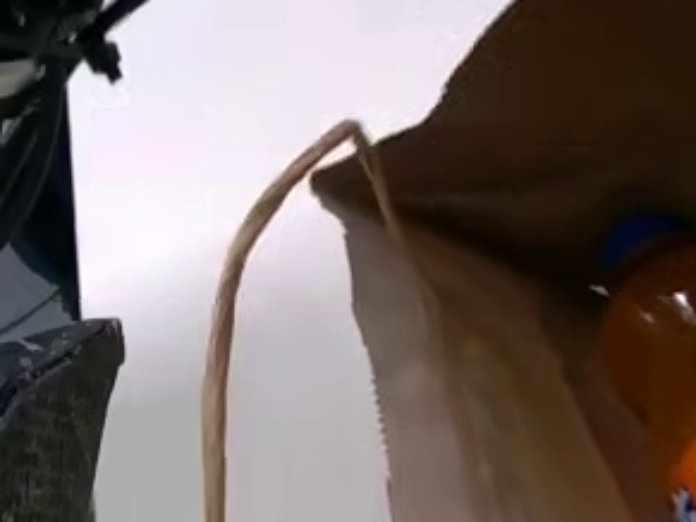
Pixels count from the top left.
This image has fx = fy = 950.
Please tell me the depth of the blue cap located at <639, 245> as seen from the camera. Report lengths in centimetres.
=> 29.2 centimetres from the camera.
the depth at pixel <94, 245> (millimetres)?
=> Pixel <94, 245> sits about 449 millimetres away.
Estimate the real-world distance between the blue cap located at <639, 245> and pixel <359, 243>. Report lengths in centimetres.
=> I get 9.6 centimetres.
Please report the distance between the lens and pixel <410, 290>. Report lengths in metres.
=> It's roughly 0.235 metres from the lens.
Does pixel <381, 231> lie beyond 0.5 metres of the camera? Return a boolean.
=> false
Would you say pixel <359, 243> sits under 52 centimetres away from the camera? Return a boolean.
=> true
